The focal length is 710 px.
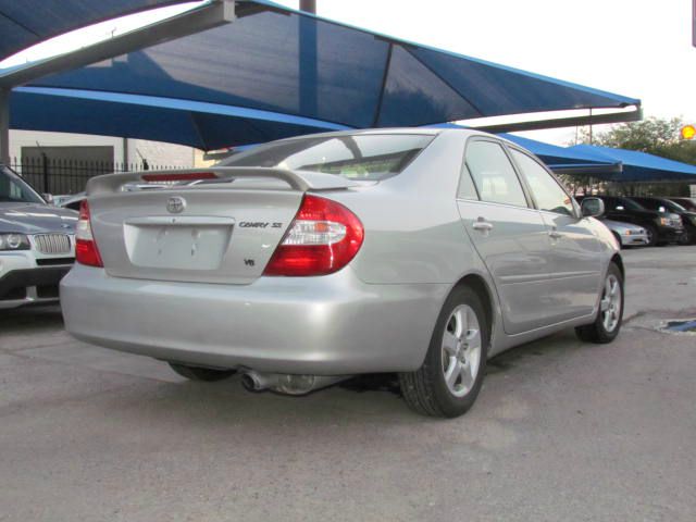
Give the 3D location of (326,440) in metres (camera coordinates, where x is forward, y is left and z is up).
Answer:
(3.39, 0.10, -0.86)

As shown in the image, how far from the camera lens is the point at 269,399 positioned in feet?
13.4

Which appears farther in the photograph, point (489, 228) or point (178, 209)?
point (489, 228)

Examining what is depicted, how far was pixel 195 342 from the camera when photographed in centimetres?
314

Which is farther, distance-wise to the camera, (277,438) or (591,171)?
(591,171)

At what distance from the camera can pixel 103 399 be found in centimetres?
408

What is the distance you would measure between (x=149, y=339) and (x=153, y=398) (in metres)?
0.98

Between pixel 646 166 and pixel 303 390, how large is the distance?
25.3m

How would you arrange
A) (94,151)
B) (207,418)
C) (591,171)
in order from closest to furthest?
(207,418) → (591,171) → (94,151)

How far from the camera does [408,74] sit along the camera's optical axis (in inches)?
545

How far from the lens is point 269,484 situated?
9.43 ft

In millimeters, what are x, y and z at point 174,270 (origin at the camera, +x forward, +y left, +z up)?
(3279, 805, -43)

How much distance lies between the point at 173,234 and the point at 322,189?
2.51 feet

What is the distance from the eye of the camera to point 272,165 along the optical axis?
4.08m

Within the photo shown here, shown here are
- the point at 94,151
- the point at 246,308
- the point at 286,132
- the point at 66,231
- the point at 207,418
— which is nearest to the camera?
the point at 246,308

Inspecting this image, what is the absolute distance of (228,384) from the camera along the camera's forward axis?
14.5 feet

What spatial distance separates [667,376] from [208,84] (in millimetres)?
11562

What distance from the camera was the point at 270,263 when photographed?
3064mm

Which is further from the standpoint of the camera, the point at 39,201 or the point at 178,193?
the point at 39,201

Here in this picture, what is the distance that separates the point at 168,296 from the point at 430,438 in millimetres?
1408

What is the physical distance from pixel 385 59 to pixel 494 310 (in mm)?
9884

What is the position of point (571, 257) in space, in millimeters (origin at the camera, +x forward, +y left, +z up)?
(4910, -1553, 26)

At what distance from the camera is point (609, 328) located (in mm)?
5762
